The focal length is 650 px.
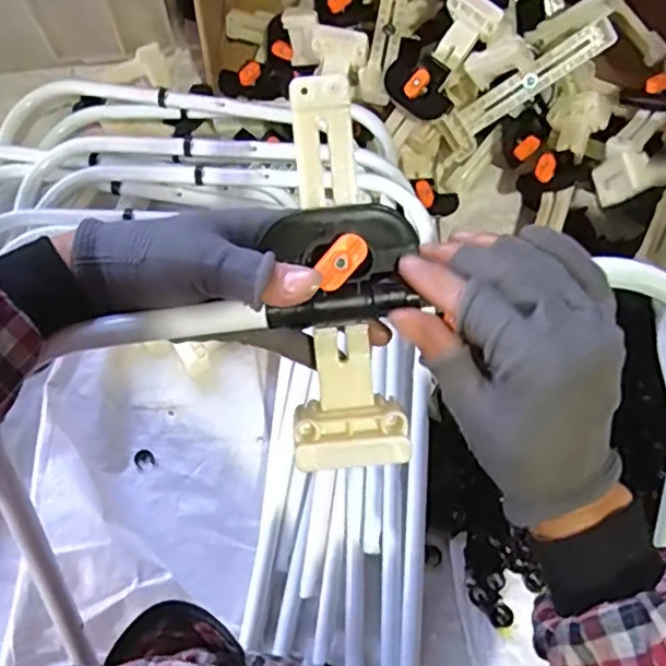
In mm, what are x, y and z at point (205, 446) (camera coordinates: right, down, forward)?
(-130, 115, 668)

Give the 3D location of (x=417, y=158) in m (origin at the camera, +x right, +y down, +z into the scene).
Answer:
(0.103, -0.212, 0.795)

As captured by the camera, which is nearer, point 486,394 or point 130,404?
point 486,394

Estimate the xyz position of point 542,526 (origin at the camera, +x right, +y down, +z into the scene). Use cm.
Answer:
(9.7, 9.0, 30.4)

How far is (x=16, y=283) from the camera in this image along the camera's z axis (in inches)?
12.29

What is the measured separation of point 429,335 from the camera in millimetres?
301

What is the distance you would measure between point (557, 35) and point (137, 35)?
0.534 metres

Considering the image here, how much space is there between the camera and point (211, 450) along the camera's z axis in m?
0.665

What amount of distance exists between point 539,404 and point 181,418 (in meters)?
0.472

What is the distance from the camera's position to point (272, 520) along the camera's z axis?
0.590 m

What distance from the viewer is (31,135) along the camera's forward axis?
843 millimetres

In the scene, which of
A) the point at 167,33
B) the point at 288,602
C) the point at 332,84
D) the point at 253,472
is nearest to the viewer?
the point at 332,84

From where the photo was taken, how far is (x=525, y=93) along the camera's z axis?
0.716 meters

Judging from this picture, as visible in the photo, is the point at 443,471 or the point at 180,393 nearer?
the point at 443,471

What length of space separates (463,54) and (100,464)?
1.879 ft

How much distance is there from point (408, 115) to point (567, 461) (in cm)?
53.9

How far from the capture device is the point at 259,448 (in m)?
0.661

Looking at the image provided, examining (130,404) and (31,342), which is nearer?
(31,342)

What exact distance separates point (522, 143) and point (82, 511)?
602 millimetres

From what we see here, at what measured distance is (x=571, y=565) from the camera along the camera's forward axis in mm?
299

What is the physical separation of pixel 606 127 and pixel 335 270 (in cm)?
58.2

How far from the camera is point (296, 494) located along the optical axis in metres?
0.598

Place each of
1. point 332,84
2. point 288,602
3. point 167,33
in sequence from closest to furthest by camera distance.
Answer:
point 332,84
point 288,602
point 167,33
